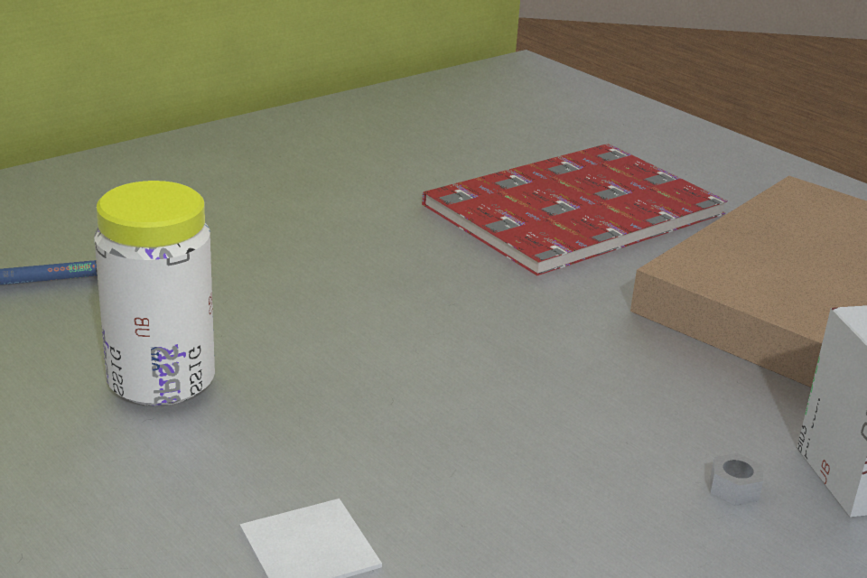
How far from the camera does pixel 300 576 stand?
1.941 feet

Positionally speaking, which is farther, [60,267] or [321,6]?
[321,6]

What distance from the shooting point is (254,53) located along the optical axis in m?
1.132

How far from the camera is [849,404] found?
65.2 cm

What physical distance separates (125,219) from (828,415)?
39.2cm

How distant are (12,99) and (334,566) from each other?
0.569 m

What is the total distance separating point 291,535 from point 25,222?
40.5 cm

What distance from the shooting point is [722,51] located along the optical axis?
377.2 centimetres

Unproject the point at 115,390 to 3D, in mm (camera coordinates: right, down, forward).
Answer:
(-182, 58, 711)

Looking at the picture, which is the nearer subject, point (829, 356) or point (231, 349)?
point (829, 356)

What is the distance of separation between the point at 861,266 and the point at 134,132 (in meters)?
0.613

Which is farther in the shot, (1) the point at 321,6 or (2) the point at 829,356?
(1) the point at 321,6

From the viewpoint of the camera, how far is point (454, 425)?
2.336 ft

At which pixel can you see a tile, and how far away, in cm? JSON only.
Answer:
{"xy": [311, 543], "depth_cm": 61.3}

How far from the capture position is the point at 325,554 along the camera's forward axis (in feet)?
1.990

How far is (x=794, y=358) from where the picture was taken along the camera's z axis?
769 millimetres

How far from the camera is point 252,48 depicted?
3.703ft

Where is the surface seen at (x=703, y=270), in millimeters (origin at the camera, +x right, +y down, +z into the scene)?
(180, -12, 827)
